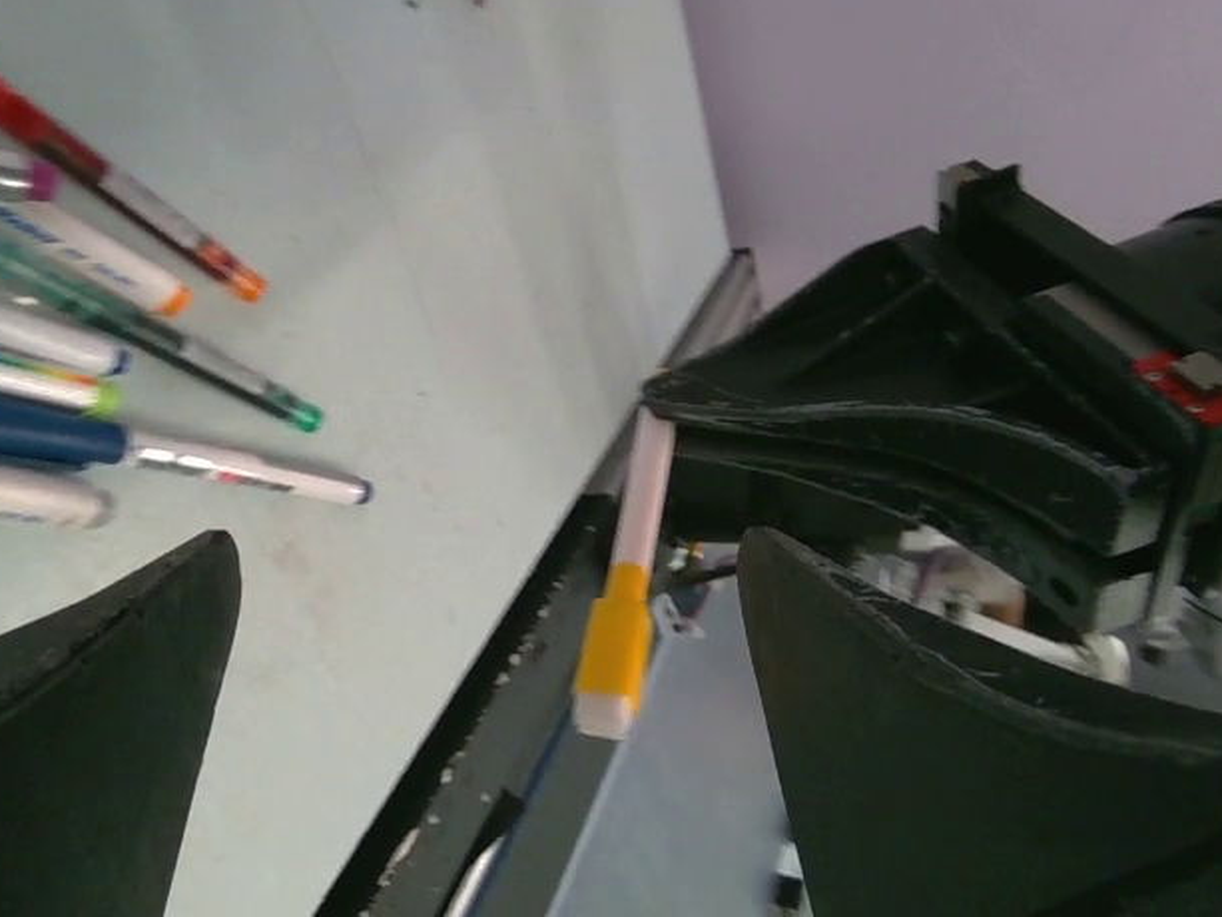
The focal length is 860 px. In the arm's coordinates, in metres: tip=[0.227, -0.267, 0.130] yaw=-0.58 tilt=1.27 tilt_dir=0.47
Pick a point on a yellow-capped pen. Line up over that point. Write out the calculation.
Yellow-capped pen: pixel (622, 626)
Going straight down, the gripper lands at: (86, 537)
Error right in the image ≈ 0.063 m
Error up in the image ≈ -0.021 m
Image right, in the arm's axes = (cos(yaw), sin(yaw)) = (cos(-0.58), sin(-0.58)) = (0.836, -0.548)
Image up, in the arm's axes = (-sin(yaw), cos(yaw)) = (0.548, 0.836)
Move = error right × image right + error up × image up = 0.063 × (0.836, -0.548) + (-0.021) × (0.548, 0.836) = (0.041, -0.052) m
Target = tip + move = (0.227, -0.267) + (0.041, -0.052) = (0.268, -0.319) m
Length of the move = √(0.041² + (-0.052)²) = 0.066 m
Already lined up (within 0.02 m)? 0.066 ≥ 0.02, so no
